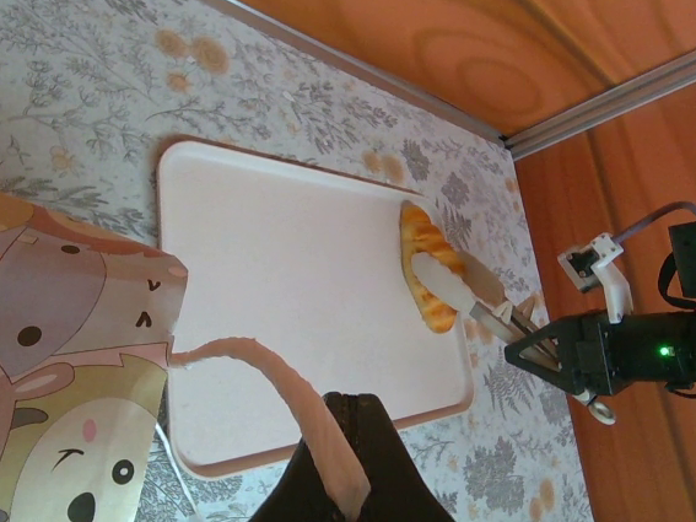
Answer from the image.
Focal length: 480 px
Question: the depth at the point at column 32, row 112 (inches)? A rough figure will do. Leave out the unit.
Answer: 13

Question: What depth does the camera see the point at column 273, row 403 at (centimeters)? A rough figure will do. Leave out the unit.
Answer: 40

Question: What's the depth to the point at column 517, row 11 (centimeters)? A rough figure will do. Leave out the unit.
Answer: 61

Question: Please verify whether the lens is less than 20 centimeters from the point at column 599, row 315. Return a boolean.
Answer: False

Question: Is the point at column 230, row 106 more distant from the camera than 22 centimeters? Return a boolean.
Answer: True

